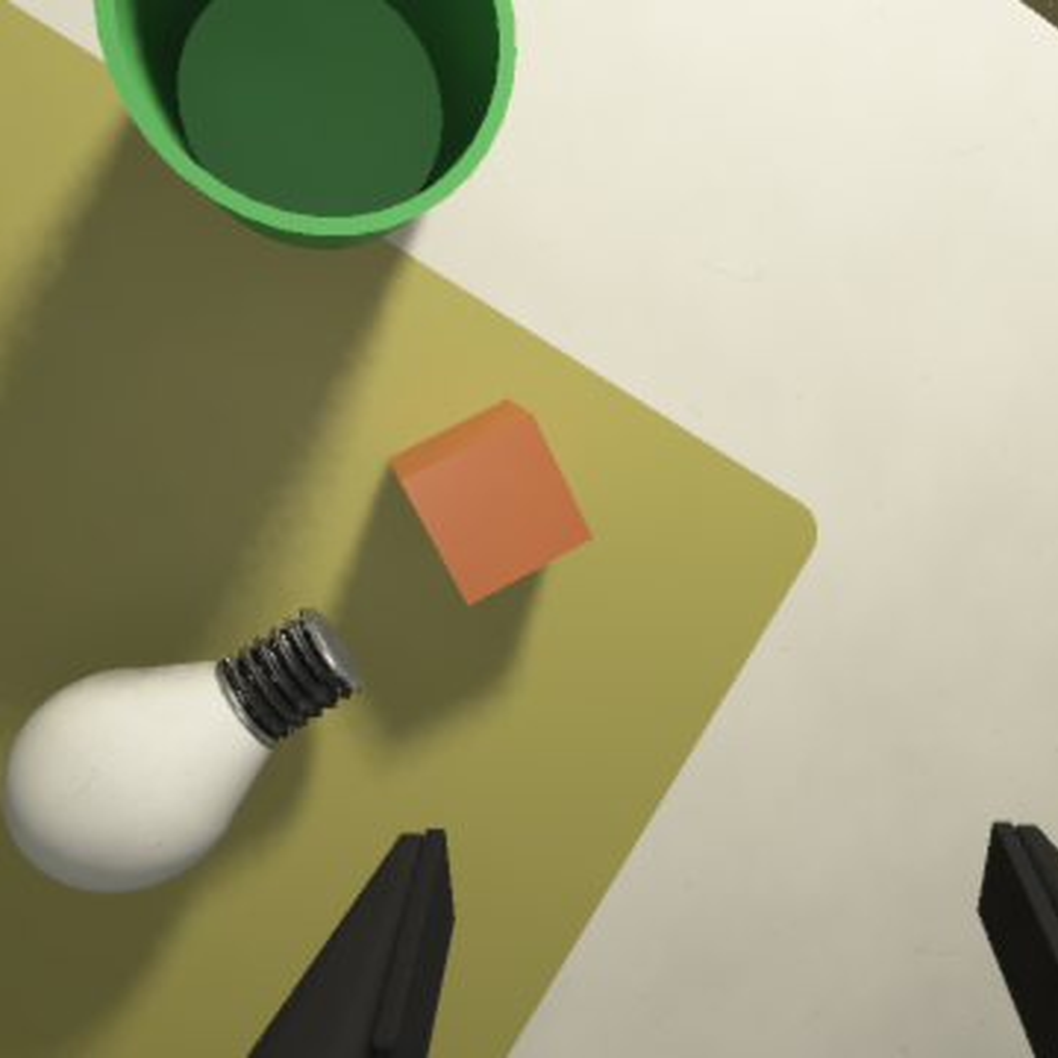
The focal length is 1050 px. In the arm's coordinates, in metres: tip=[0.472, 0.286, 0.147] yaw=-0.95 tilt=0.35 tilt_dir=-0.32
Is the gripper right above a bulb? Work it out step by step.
Bulb: at (163, 756)
Spot straight below the gripper: (514, 575)
Offset right in the image ≈ -0.083 m
Offset up in the image ≈ -0.033 m
Image right, in the arm's axes = (cos(yaw), sin(yaw)) = (cos(-0.95), sin(-0.95)) = (0.582, -0.813)
Image up, in the arm's axes = (-sin(yaw), cos(yaw)) = (0.813, 0.582)
Move = offset right · image right + offset up · image up = -0.083 · (0.582, -0.813) + (-0.033) · (0.813, 0.582) = (-0.075, 0.048) m
Goal = tip + move = (0.472, 0.286) + (-0.075, 0.048) = (0.397, 0.334) m
Length of the move = √((-0.075)² + 0.048²) = 0.089 m
Lined up (within 0.02 m)? 0.089 ≥ 0.02, so no
